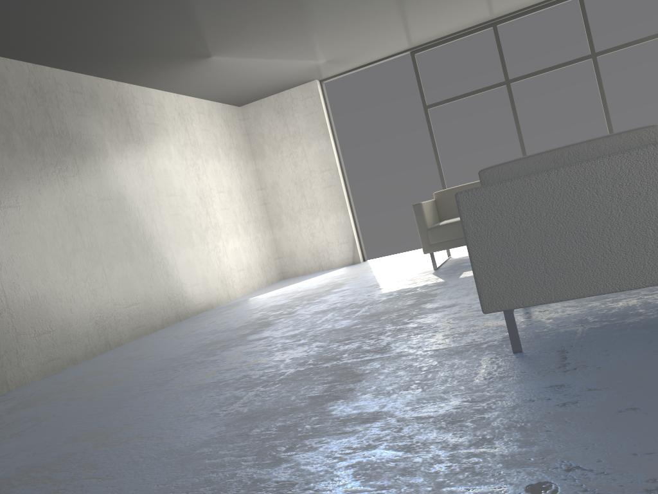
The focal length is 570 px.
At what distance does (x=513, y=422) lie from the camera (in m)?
1.42

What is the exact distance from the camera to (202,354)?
353cm

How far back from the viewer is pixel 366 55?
22.9 feet

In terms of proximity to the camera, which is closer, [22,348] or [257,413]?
[257,413]

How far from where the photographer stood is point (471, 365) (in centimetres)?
197

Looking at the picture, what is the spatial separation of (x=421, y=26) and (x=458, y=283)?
3.72 meters

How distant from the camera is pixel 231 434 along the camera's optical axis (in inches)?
73.6

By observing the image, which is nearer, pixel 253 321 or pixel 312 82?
pixel 253 321

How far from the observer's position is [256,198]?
7874 millimetres

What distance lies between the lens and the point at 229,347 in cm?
357

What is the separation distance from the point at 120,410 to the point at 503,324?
1749 millimetres

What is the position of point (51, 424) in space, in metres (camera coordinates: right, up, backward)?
(-1.29, -0.83, -2.66)

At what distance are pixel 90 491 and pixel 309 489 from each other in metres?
0.75

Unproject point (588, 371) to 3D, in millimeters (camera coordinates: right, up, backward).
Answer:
(749, -359, -1645)

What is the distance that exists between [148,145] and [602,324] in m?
5.01

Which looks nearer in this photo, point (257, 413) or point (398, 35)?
point (257, 413)

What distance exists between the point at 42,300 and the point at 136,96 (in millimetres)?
2533

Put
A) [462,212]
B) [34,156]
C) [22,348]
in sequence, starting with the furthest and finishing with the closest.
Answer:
1. [34,156]
2. [22,348]
3. [462,212]

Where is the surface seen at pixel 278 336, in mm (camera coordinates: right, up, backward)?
(-312, -551, -3528)

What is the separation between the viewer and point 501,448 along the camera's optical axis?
4.27 feet

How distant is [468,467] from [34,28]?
14.2 ft

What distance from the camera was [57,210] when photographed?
15.4 ft

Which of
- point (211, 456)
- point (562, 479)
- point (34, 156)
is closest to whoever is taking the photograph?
point (562, 479)
